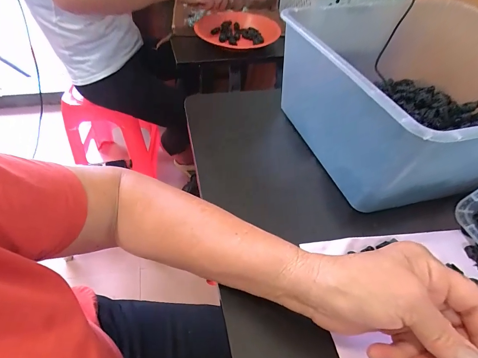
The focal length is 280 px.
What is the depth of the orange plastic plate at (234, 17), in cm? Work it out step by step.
Opposite edges: (193, 26), (281, 34)
Physical size ~ 22.0 cm
Size in the image = sqrt((281 - 193)**2 + (34 - 26)**2) = 88 px
Distance = focal length * physical size / size in the image = 280 * 22.0 / 88 = 70.0 cm
